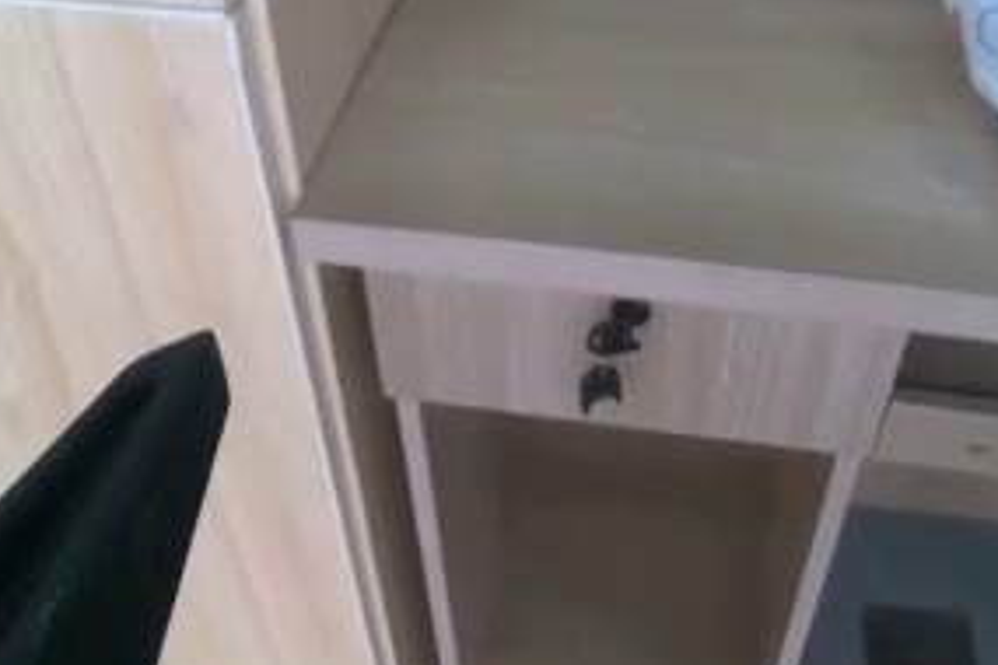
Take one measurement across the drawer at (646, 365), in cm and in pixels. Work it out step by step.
Actual span ≈ 28.1 cm
Edge pixels: (376, 334), (887, 393)
Span in pixels = √((887 - 376)² + (393 - 334)²) = 514 px
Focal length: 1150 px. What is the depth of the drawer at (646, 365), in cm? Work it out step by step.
Distance = focal length × actual span / span in pixels = 1150 × 28.1 / 514 = 62.9 cm
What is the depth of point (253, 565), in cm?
79.3
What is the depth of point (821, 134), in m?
0.62
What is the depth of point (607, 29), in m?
0.68
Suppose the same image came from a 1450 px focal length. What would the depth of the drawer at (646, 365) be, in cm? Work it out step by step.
Distance = focal length × actual span / span in pixels = 1450 × 28.1 / 514 = 79.3 cm
